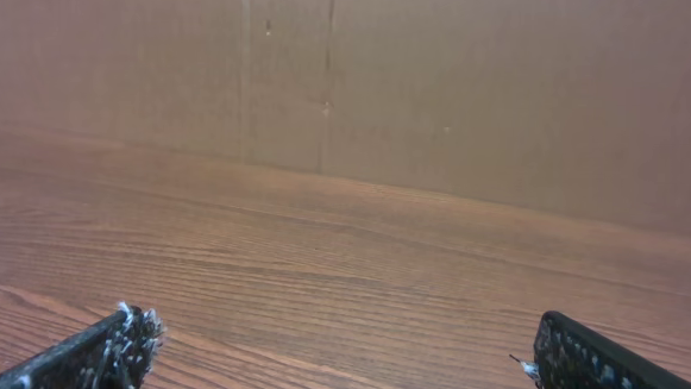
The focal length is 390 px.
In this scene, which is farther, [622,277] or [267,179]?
[267,179]

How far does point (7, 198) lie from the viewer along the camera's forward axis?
1.665 feet

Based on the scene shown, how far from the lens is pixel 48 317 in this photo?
1.091 feet

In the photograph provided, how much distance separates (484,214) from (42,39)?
81.3 centimetres

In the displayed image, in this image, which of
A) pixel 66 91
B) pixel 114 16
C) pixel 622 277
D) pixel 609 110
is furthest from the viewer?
pixel 66 91

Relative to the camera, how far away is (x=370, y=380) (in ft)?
0.985

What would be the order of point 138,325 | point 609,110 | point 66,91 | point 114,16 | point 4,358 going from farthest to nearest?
point 66,91 → point 114,16 → point 609,110 → point 4,358 → point 138,325

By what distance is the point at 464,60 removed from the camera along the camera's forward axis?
1.776 feet

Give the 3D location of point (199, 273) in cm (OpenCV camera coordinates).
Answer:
(-15.0, 8.0, 39.9)

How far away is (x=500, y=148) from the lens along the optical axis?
0.575 meters

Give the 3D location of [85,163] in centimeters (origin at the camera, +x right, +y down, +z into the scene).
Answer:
(-42.0, -5.0, 62.3)

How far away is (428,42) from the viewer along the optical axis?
0.543 meters

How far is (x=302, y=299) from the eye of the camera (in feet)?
1.236

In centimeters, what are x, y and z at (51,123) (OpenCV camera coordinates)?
(-56.9, -13.8, 74.7)

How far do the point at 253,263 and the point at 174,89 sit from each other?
1.317 ft

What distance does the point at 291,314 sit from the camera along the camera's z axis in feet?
1.168

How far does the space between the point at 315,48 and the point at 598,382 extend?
0.579 meters

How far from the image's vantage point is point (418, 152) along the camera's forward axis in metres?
0.607

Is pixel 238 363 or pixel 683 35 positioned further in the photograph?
pixel 683 35

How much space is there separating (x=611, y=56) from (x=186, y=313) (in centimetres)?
59.2

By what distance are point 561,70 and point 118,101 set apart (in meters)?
0.727

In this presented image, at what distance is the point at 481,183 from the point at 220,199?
393 mm

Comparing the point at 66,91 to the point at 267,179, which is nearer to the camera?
the point at 267,179
